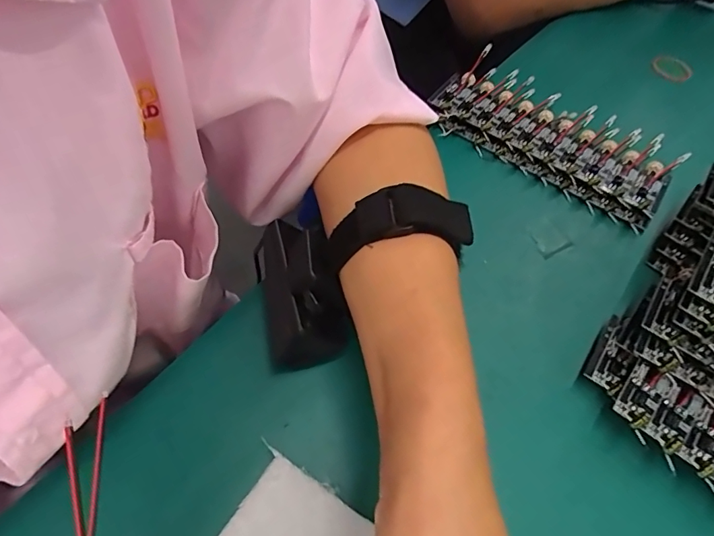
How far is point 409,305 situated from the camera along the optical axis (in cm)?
17.5

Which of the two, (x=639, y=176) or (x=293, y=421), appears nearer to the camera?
(x=293, y=421)

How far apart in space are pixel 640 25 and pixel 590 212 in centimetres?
30.0

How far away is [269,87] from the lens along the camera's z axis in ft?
0.663

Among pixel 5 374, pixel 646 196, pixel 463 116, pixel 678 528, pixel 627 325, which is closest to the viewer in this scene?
pixel 5 374

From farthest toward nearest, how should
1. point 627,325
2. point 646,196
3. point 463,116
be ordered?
1. point 463,116
2. point 646,196
3. point 627,325

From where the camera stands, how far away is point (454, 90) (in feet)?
1.141

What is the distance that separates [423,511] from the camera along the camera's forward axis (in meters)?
0.124

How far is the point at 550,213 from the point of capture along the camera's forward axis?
308 millimetres

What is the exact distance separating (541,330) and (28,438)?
0.781ft

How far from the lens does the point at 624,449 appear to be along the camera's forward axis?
0.714ft

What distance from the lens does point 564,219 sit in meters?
0.305

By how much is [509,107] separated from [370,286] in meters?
0.216

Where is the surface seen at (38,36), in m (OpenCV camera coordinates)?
(-0.100, -0.073, 0.148)

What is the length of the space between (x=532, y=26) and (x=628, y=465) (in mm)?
404

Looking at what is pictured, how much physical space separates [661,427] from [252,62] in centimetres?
24.2

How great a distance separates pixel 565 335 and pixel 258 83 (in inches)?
7.90

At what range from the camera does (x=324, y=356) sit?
227 mm

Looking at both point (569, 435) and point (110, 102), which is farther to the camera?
point (569, 435)

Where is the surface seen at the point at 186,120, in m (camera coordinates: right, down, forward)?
(-0.076, -0.066, 0.213)

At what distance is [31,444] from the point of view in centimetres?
16.2

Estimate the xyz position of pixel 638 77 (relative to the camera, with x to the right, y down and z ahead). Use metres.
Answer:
(0.271, -0.183, 0.455)

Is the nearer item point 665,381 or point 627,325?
point 665,381
